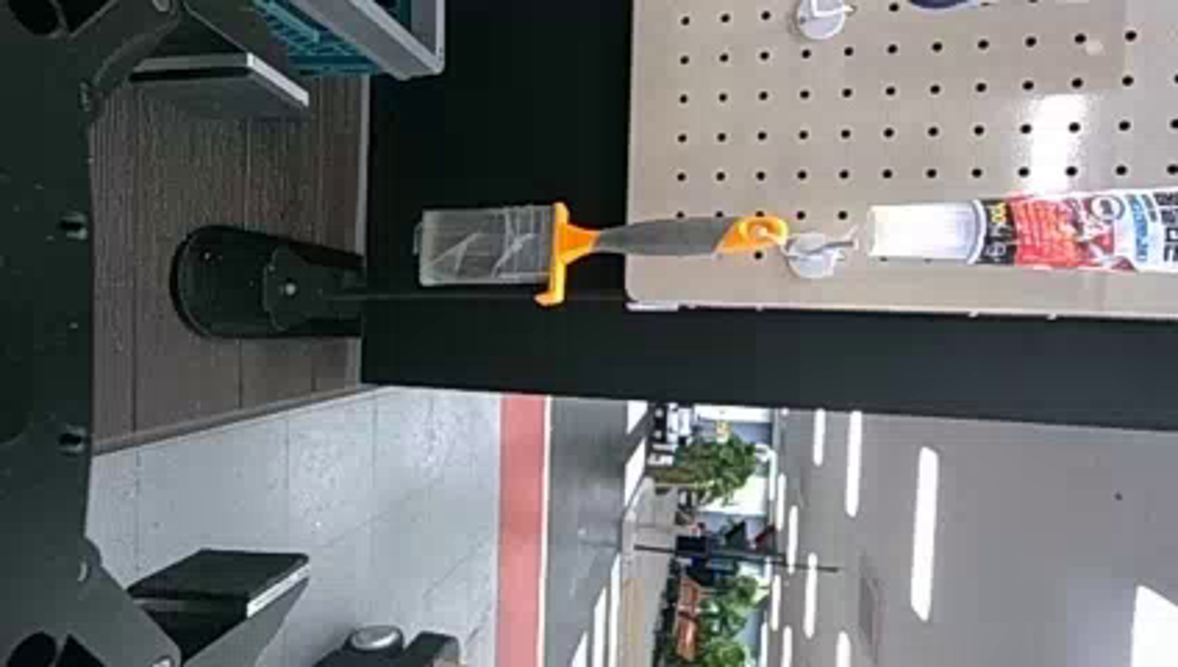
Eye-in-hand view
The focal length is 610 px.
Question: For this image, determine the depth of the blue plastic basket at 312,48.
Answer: 37.6 cm

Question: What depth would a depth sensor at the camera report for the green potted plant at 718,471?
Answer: 562.5 cm

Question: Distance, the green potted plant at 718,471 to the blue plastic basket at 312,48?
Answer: 560.8 cm

